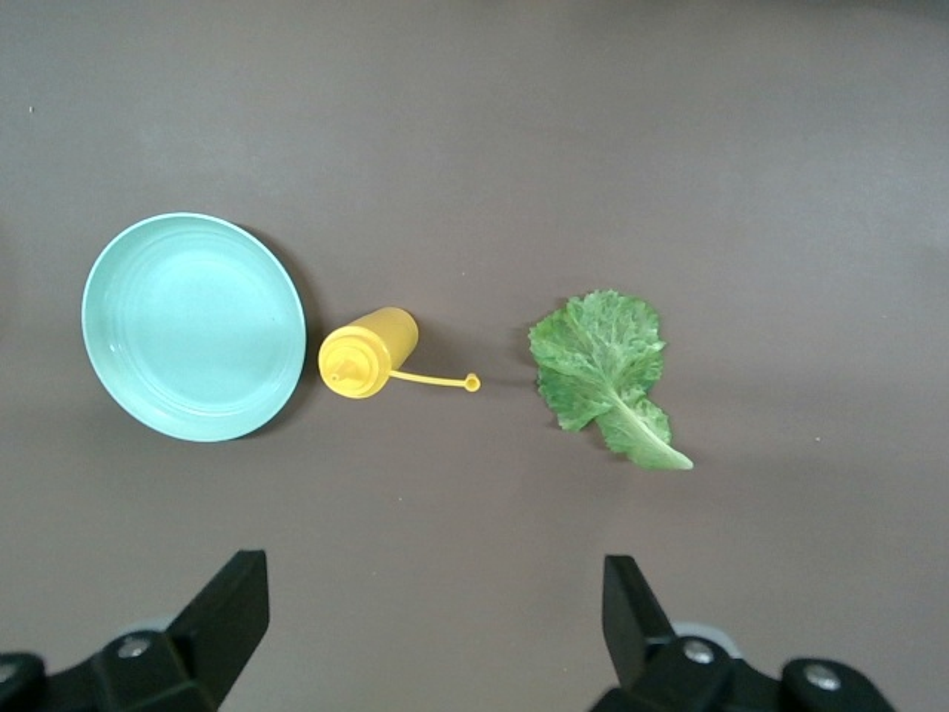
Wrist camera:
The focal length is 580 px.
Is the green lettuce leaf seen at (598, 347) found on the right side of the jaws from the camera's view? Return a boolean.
True
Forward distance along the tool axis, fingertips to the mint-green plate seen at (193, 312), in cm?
35.9 cm.
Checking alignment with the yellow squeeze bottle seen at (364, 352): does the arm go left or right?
Left.
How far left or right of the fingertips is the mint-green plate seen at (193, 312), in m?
Left by 0.241 m.
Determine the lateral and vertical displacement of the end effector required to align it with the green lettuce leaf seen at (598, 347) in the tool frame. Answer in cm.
Right by 11.5 cm, up by 3.1 cm.
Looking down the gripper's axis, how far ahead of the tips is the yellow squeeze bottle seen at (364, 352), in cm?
20.4 cm.
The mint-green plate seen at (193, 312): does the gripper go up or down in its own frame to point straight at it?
Up.
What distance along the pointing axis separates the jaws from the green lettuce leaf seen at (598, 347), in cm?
32.5 cm.
